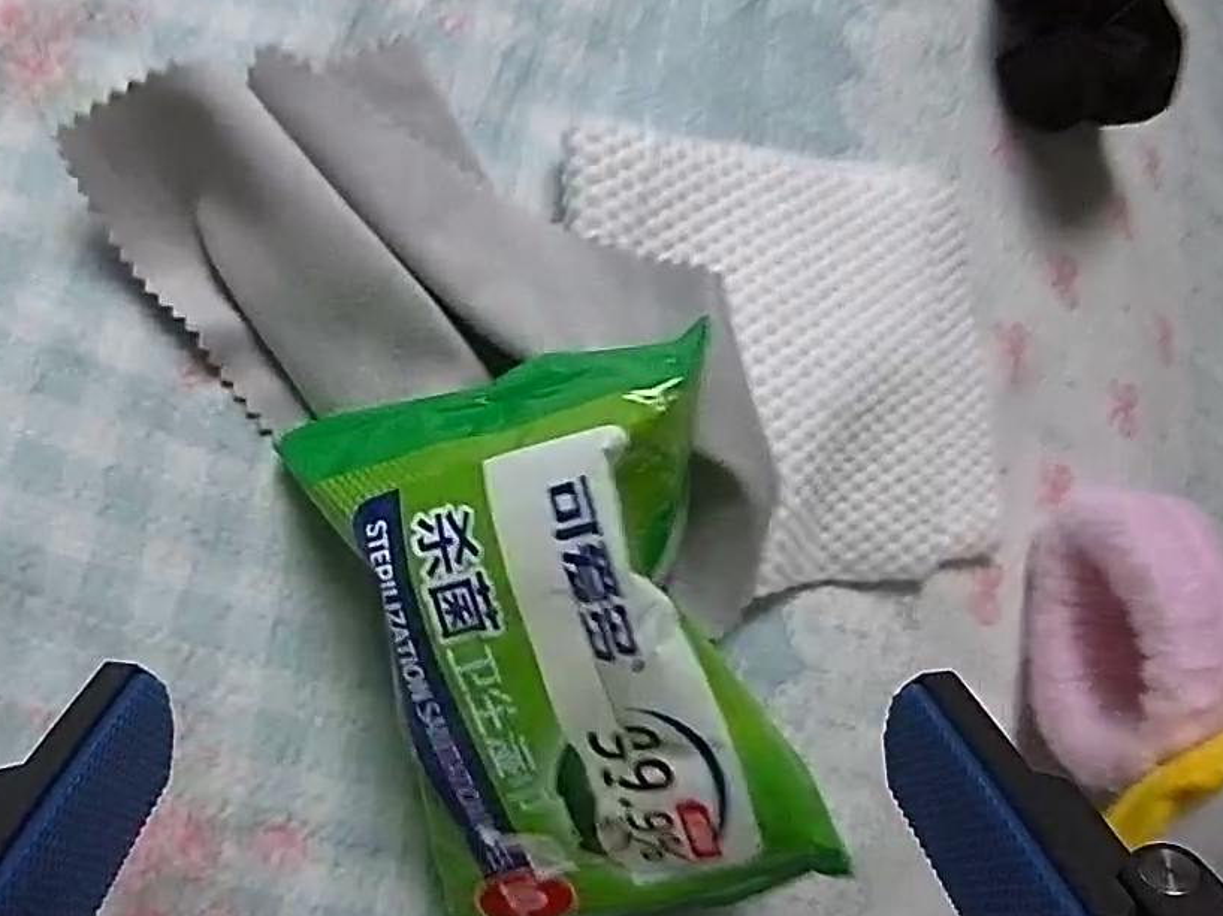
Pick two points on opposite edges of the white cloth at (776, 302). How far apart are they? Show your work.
True size ≈ 9.8 cm
Edges: (750, 147), (826, 584)
Apparent size = √((826 − 750)² + (584 − 147)²) = 444 px
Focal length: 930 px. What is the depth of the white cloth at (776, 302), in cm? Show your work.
Distance from the camera = focal length × true size ÷ apparent size = 930 × 9.8 ÷ 444 = 20.5 cm
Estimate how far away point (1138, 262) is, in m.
0.24
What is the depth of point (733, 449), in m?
0.16
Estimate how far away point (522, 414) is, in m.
0.14
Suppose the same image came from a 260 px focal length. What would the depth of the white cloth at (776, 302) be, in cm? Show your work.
Distance from the camera = focal length × true size ÷ apparent size = 260 × 9.8 ÷ 444 = 5.7 cm
